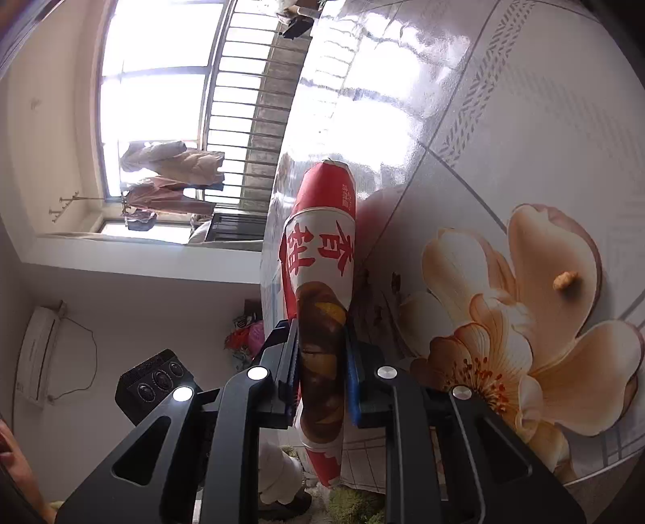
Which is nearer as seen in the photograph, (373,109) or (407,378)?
(407,378)

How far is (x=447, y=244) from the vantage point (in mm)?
85

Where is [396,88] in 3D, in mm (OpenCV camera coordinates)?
(45, -105, 114)

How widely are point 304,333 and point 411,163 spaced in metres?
0.090

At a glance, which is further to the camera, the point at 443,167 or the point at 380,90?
the point at 380,90

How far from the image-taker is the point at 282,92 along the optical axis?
1845 mm

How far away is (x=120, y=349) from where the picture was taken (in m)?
1.319

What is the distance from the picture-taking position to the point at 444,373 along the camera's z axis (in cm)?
7.8

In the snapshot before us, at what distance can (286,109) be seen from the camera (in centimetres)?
198.1

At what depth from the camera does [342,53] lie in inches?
7.78

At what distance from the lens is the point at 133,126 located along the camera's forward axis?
1734 millimetres

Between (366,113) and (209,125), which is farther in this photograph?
(209,125)

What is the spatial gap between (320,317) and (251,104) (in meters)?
2.420

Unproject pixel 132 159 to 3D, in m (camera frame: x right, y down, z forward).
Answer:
(-1.512, -0.861, 1.437)

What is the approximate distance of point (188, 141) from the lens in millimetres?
2044

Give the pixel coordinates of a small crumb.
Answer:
(564, 279)

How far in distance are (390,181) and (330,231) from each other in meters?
0.051

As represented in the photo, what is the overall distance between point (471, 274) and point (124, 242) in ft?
6.273
